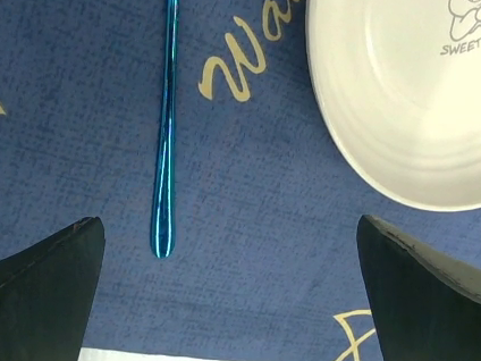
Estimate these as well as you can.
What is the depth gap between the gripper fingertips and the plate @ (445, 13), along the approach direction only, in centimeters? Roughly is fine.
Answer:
10 centimeters in the pointing direction.
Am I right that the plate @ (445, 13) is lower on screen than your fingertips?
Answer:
No.
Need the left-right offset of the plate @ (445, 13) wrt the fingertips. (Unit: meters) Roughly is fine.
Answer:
0.10 meters to the right or so.
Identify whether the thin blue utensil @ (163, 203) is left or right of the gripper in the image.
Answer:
Left!
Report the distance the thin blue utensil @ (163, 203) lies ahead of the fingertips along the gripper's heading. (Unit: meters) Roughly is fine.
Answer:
Something like 0.04 meters.
